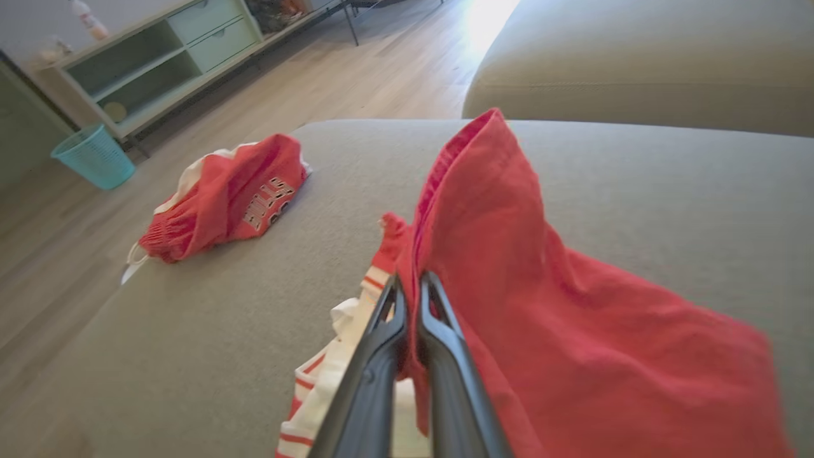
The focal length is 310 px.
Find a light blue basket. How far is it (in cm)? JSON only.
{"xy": [91, 153], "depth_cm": 141.3}
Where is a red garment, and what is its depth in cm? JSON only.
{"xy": [247, 180], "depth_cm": 33.1}
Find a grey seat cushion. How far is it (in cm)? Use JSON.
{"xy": [679, 202], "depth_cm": 22.3}
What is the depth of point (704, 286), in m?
0.182
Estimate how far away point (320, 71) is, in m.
1.849
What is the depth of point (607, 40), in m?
0.471
